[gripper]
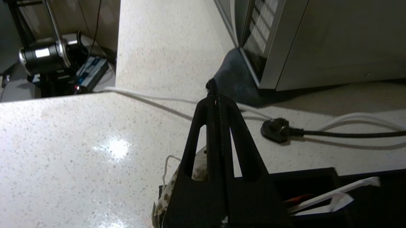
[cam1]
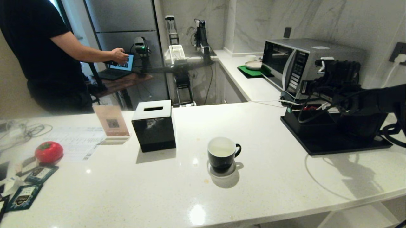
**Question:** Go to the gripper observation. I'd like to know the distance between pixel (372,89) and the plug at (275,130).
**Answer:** Measured point to point, pixel (372,89) and the plug at (275,130) are 0.23 meters apart.

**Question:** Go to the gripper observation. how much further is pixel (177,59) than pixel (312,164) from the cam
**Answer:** From the camera, pixel (177,59) is more distant than pixel (312,164) by 0.12 meters.

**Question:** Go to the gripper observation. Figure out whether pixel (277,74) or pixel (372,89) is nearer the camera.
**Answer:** From the camera's viewpoint, the closer of pixel (372,89) and pixel (277,74) is pixel (277,74).

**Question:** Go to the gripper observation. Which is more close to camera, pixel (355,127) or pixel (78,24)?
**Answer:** Measured from the camera, the closer of pixel (355,127) and pixel (78,24) is pixel (355,127).

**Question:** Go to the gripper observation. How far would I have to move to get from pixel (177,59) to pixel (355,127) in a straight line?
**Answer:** Pixel (177,59) and pixel (355,127) sit about 0.32 meters from each other.

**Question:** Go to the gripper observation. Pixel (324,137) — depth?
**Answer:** From the lens, pixel (324,137) is about 0.38 meters away.

